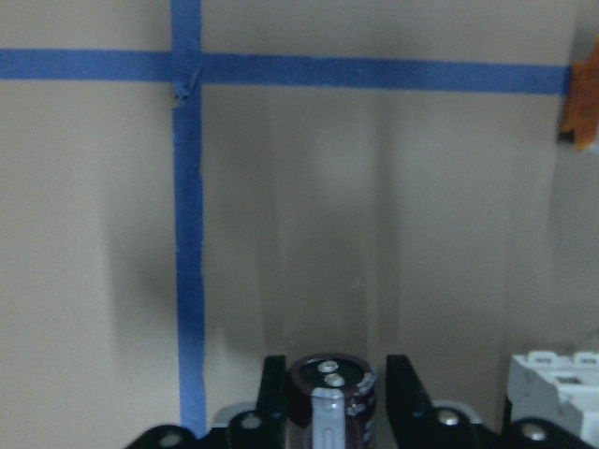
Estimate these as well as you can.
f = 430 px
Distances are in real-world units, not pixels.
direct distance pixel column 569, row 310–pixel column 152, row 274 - 16.1 centimetres
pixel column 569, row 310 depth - 16.8 centimetres
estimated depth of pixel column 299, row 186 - 15.8 centimetres
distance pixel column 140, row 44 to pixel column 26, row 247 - 8.4 centimetres
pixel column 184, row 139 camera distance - 15.4 centimetres
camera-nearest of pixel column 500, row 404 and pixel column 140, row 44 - pixel column 140, row 44
